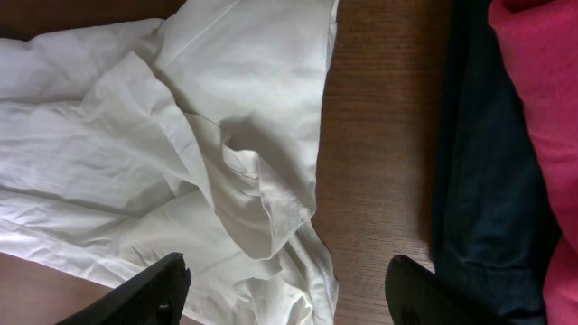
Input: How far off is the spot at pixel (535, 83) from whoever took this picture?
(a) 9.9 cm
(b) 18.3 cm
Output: a
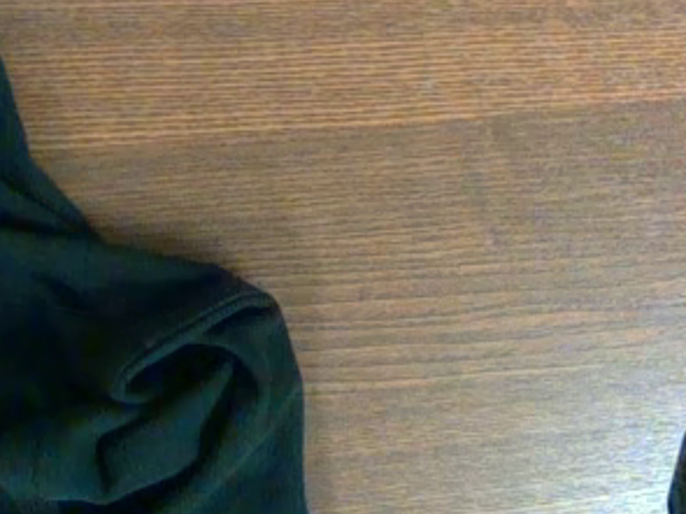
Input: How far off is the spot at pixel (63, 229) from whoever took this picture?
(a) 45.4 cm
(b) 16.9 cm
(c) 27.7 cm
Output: c
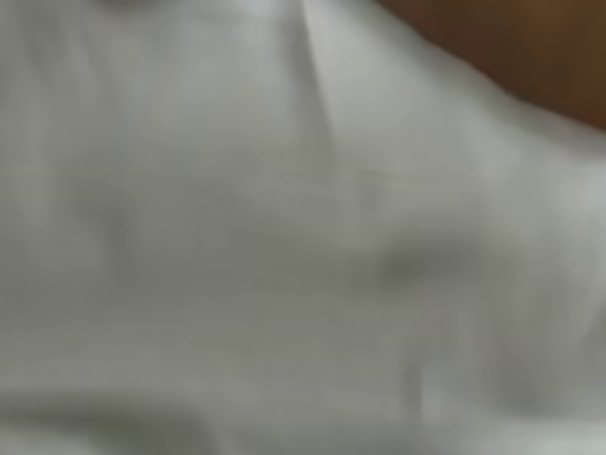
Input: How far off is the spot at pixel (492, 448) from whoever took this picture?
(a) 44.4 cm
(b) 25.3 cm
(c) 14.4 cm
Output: c
